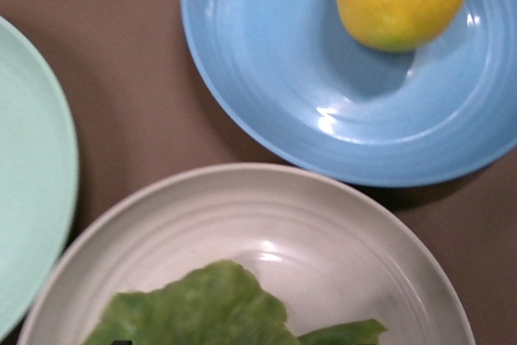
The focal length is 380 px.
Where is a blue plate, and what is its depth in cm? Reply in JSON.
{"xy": [352, 113], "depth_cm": 19.8}
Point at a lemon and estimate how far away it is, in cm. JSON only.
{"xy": [394, 15], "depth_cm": 16.1}
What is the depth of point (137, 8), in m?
0.210
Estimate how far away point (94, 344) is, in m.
0.171
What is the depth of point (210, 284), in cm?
16.8
